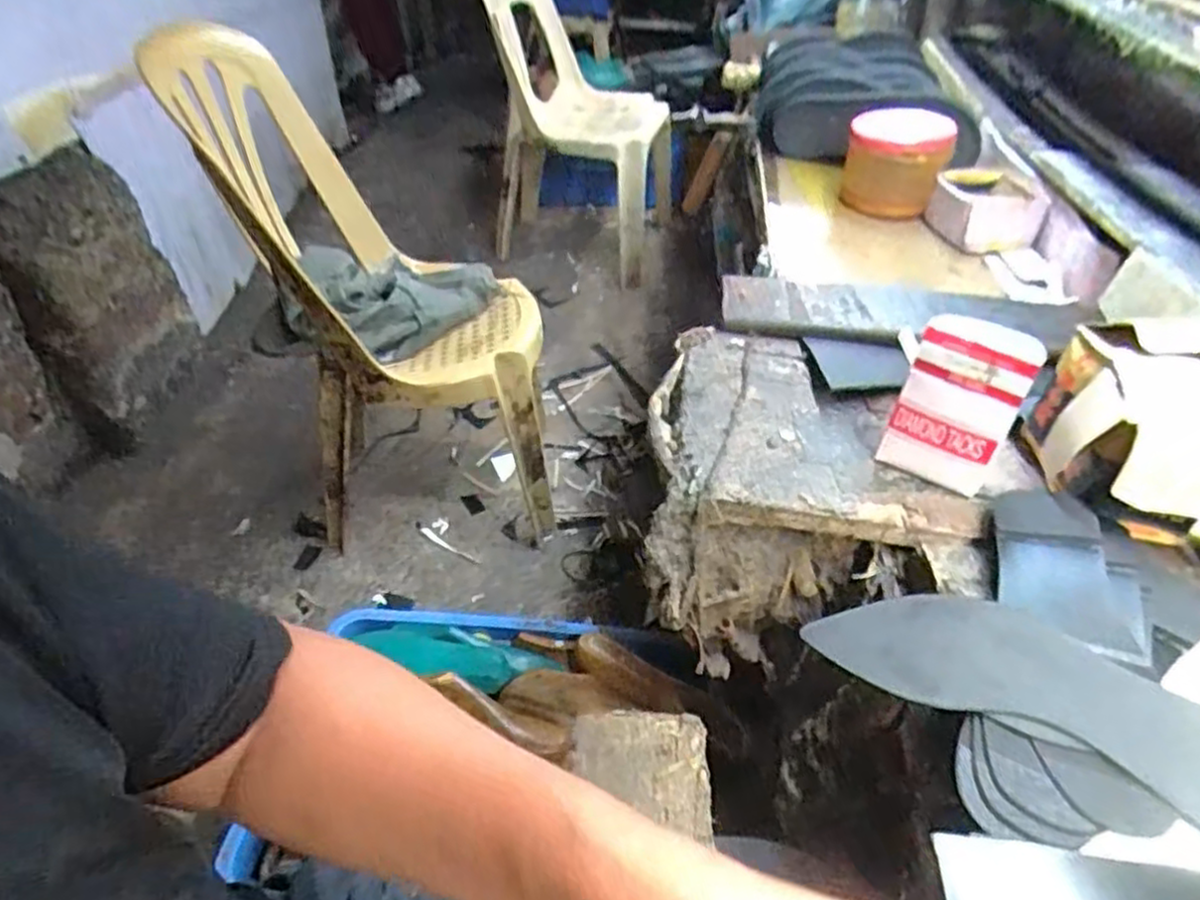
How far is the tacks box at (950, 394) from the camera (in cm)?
52.3
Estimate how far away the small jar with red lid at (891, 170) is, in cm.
91.2
